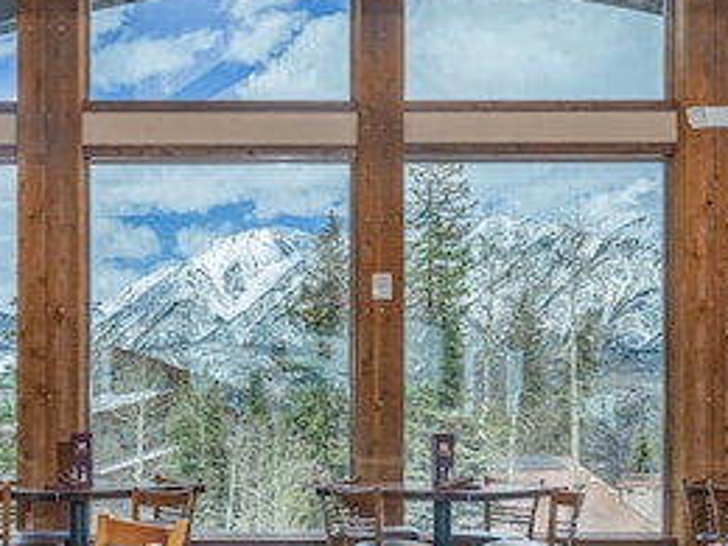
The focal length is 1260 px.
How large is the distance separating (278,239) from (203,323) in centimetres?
83

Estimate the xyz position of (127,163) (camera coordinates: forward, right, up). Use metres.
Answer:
(9.46, -1.68, 0.78)

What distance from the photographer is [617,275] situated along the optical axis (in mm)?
9108

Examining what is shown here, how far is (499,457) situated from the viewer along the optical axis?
29.9 feet

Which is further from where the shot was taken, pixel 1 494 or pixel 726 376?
pixel 726 376

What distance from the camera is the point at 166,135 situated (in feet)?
30.4

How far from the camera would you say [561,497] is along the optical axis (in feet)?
22.4

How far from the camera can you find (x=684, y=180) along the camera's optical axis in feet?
28.9

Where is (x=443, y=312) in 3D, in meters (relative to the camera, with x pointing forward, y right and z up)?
(9.17, 0.59, -0.29)

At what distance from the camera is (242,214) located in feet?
30.8

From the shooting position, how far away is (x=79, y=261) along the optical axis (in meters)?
9.32

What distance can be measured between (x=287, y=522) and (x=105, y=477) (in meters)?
1.37

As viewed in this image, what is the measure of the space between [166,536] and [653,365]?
547 centimetres

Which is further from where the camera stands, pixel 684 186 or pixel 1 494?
pixel 684 186

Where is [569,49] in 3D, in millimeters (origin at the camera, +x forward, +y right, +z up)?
(9185, 1507, 1631)

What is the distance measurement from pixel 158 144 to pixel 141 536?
212 inches

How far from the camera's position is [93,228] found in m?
9.46

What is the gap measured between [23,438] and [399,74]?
3.71 m

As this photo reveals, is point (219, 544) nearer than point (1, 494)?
No

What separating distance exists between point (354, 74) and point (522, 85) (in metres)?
1.21

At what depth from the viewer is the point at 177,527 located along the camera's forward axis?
4163 millimetres
